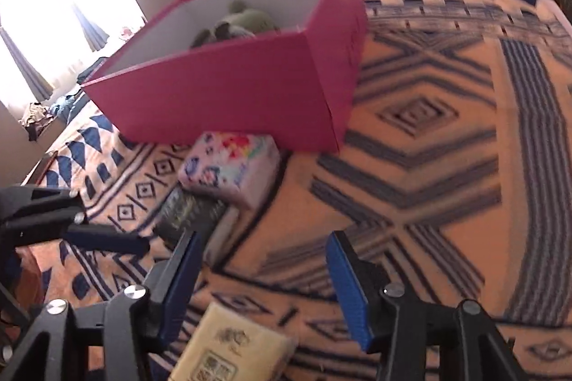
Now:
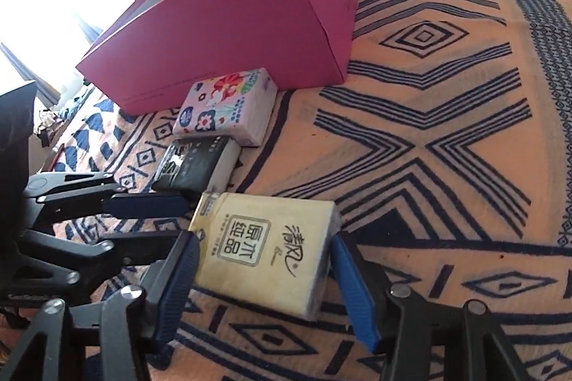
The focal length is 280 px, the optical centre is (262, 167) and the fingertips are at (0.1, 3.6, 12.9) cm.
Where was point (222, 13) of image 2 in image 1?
[239, 81]
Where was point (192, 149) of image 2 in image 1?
[194, 207]
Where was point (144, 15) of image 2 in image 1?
[160, 64]
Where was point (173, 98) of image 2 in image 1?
[176, 135]
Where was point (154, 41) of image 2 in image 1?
[166, 88]
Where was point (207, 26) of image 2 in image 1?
[223, 88]
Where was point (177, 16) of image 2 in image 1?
[193, 72]
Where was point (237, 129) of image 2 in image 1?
[238, 195]
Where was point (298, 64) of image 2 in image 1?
[301, 132]
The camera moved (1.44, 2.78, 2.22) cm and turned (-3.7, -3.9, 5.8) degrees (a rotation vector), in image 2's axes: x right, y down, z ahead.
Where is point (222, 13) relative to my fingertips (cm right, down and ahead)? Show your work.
In image 1: (239, 81)
Lens distortion: too large to triangulate
Estimated depth ≈ 15.7 cm
Right of the camera ≈ -2.5 cm
Down from the camera ≈ -9.7 cm
Offset = (right, down, depth) - fingertips = (-2.5, -9.7, 15.7) - (0.1, 3.6, 12.9) = (-2.6, -13.3, 2.8) cm
Between the fingers? no
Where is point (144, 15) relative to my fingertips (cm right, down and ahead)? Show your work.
In image 1: (160, 64)
Lens distortion: too large to triangulate
Estimated depth ≈ 17.2 cm
Right of the camera ≈ -8.8 cm
Down from the camera ≈ -11.2 cm
Offset = (right, down, depth) - fingertips = (-8.8, -11.2, 17.2) - (0.1, 3.6, 12.9) = (-8.9, -14.8, 4.3) cm
Between the fingers? no
